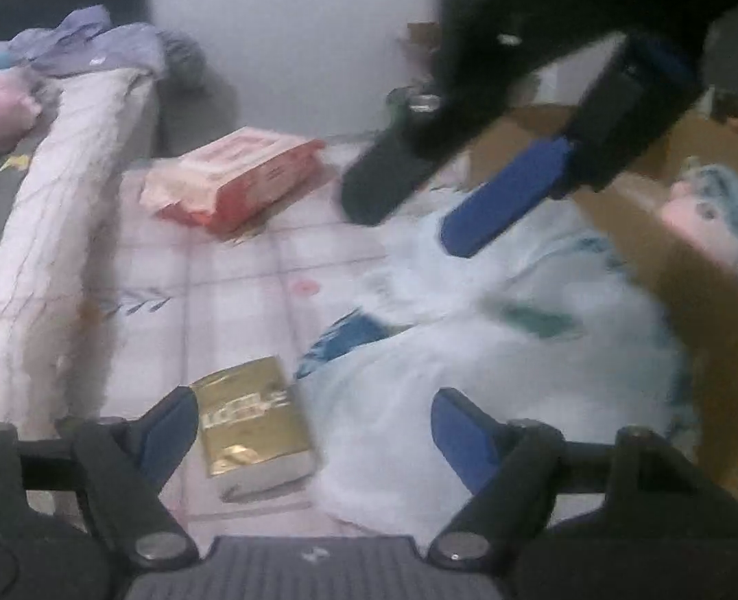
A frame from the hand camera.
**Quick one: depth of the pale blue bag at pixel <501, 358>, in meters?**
Approximately 0.197 meters.

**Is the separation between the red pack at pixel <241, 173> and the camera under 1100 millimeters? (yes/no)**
yes

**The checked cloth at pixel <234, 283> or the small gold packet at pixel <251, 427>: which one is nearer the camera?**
The small gold packet is the nearer one.

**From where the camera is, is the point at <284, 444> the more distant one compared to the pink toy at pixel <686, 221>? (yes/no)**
no

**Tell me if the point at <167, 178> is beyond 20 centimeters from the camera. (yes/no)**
yes

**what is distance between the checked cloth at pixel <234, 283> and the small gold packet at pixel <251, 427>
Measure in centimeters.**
About 18.5 centimeters.

